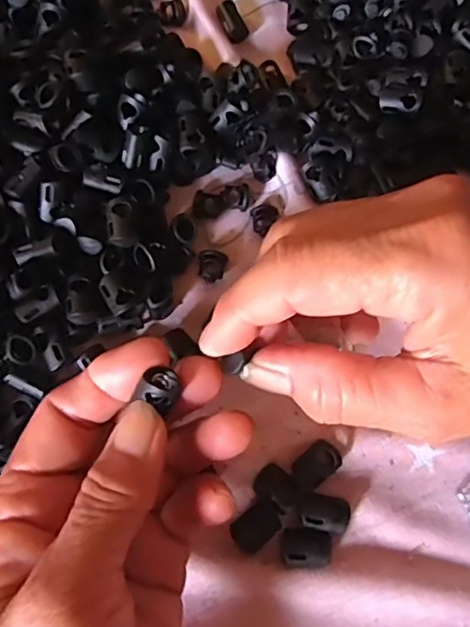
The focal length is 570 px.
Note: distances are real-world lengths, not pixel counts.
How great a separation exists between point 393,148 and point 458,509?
0.539 ft

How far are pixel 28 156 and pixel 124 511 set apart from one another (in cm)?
16.0

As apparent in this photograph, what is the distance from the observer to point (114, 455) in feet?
0.604

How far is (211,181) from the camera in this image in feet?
0.905

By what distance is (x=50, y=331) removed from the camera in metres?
0.239

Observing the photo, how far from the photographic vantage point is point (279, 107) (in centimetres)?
26.6

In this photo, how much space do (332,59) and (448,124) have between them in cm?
6.8

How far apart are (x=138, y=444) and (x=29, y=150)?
0.470 feet

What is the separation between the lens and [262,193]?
10.92 inches

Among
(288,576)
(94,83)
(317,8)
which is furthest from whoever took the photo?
(317,8)

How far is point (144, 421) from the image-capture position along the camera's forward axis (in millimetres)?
187

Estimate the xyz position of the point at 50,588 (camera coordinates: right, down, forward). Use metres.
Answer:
(-0.050, 0.074, 0.156)

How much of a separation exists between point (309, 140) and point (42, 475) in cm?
18.6

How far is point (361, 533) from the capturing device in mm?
244

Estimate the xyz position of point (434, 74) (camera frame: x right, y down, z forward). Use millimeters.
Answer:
(99, -119, 277)

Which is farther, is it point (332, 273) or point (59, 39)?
point (59, 39)

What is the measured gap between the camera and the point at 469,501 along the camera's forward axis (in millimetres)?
246

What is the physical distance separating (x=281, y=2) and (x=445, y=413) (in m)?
0.239

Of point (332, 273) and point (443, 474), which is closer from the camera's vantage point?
point (332, 273)

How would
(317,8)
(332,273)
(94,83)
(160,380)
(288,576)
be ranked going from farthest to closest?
1. (317,8)
2. (94,83)
3. (288,576)
4. (160,380)
5. (332,273)

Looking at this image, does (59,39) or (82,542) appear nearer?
(82,542)

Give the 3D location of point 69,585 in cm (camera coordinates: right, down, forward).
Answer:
(-4.5, 7.3, 15.7)

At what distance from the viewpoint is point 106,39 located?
0.275 meters
